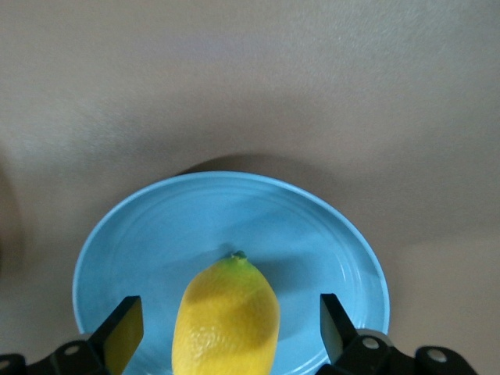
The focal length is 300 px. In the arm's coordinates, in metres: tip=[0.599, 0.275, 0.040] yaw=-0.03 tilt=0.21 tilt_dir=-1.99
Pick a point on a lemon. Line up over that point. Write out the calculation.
Lemon: pixel (228, 316)
Going straight down, the gripper lands at: (232, 298)
Gap right in the image ~ -0.001 m
Gap up in the image ~ -0.005 m
Image right, in the arm's axes = (cos(yaw), sin(yaw)) = (cos(-0.03), sin(-0.03)) = (1.000, -0.030)
Image up, in the arm's axes = (-sin(yaw), cos(yaw)) = (0.030, 1.000)
Move = gap right * image right + gap up * image up = -0.001 * (1.000, -0.030) + (-0.005) * (0.030, 1.000) = (-0.001, -0.005) m
New position = tip + move = (0.599, 0.275) + (-0.001, -0.005) = (0.598, 0.270) m
Length of the move = sqrt((-0.001)**2 + (-0.005)**2) = 0.005 m
Lined up already (within 0.02 m)? 0.005 < 0.02, so yes
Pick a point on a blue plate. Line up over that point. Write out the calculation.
Blue plate: pixel (183, 223)
Going straight down, the gripper lands at: (232, 298)
Gap right in the image ~ -0.036 m
Gap up in the image ~ 0.027 m
Image right, in the arm's axes = (cos(yaw), sin(yaw)) = (cos(-0.03), sin(-0.03)) = (1.000, -0.030)
Image up, in the arm's axes = (-sin(yaw), cos(yaw)) = (0.030, 1.000)
Move = gap right * image right + gap up * image up = -0.036 * (1.000, -0.030) + 0.027 * (0.030, 1.000) = (-0.035, 0.028) m
New position = tip + move = (0.599, 0.275) + (-0.035, 0.028) = (0.564, 0.303) m
Length of the move = sqrt((-0.035)**2 + 0.028**2) = 0.045 m
Lined up already (within 0.02 m)? 0.045 >= 0.02, so no
